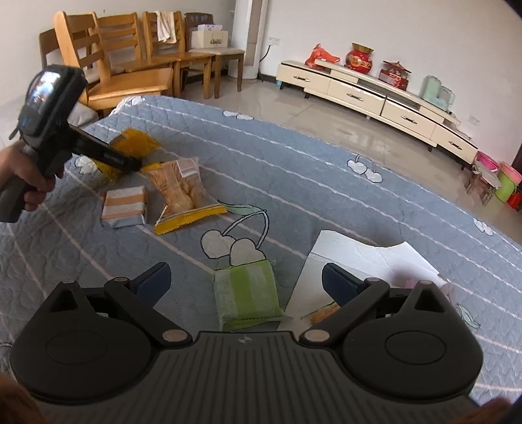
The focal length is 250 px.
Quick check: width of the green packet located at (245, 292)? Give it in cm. 4.8cm
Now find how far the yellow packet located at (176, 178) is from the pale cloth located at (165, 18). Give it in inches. 76.2in
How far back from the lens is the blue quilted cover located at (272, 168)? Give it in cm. 34.0cm
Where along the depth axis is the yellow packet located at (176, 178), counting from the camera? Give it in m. 0.261m
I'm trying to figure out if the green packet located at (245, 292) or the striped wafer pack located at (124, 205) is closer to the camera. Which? The green packet
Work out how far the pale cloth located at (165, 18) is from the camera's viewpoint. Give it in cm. 136.0cm
